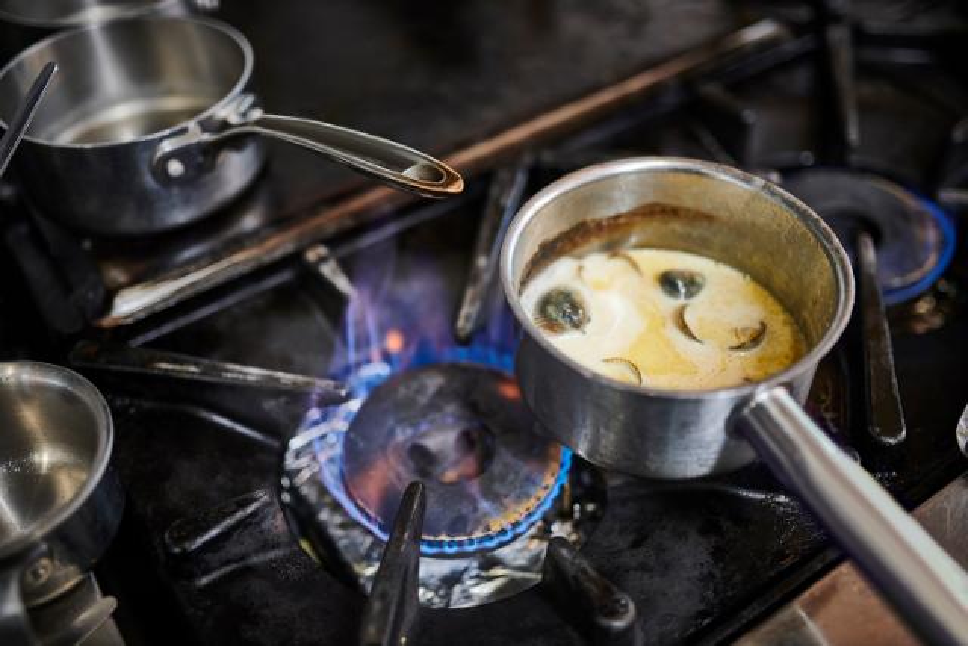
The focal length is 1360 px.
The span of the pan lip at [705, 171] along its longest direction is 6.2 in.
The span of the gas burner at [466, 554] from edge to edge is 5.9 in.
The Euclidean distance from the burner cap at [454, 457] to the gas burner at [466, 554] measures 2.3 in.
